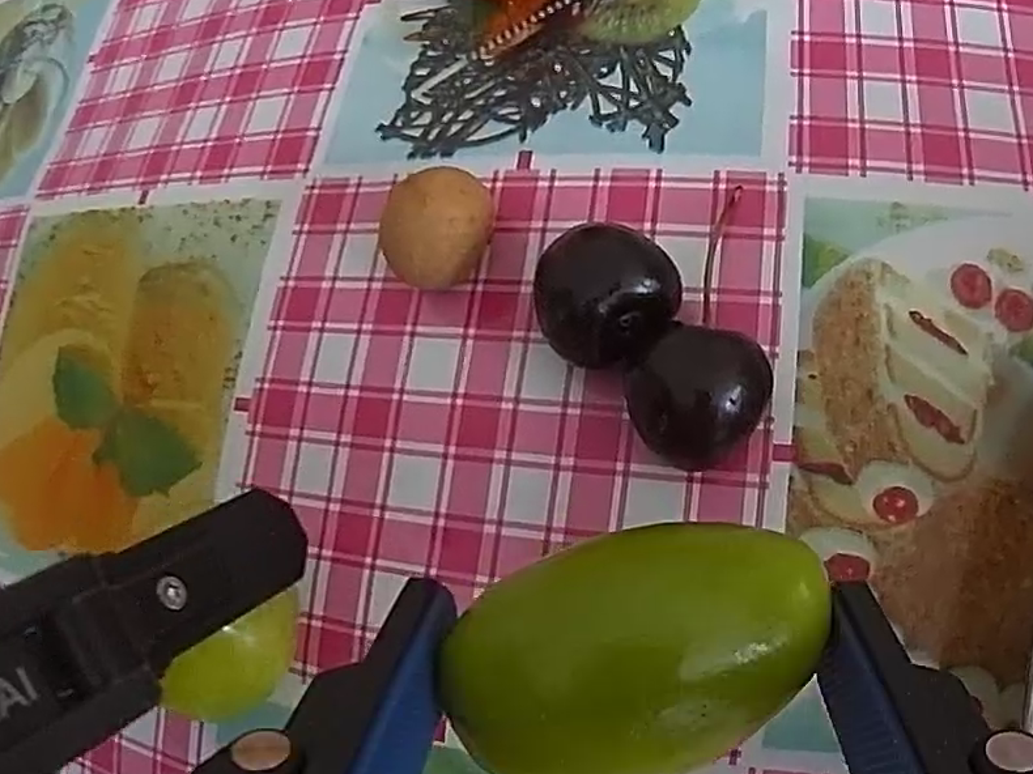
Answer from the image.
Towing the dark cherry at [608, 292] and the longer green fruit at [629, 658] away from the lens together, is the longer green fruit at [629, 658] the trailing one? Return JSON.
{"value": "yes"}

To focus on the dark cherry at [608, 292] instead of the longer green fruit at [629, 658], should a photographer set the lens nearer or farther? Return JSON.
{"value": "farther"}

